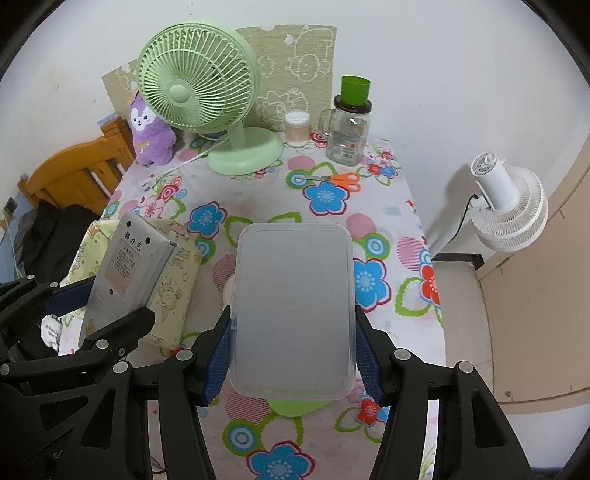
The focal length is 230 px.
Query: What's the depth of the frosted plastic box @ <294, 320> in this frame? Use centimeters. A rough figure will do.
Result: Estimated at 10 cm.
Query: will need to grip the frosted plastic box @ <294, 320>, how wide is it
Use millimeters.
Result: Roughly 56 mm.
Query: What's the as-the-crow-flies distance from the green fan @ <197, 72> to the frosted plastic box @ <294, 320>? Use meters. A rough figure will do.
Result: Estimated: 0.32 m.
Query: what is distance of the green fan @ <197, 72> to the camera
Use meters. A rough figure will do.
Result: Approximately 0.21 m.
